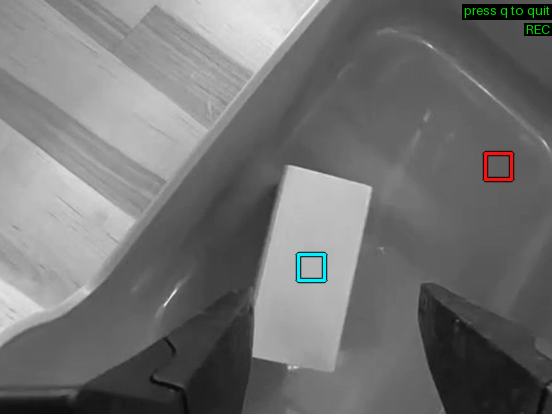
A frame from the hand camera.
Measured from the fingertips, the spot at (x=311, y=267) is 2.4 cm away.
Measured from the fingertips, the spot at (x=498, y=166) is 10.8 cm away.
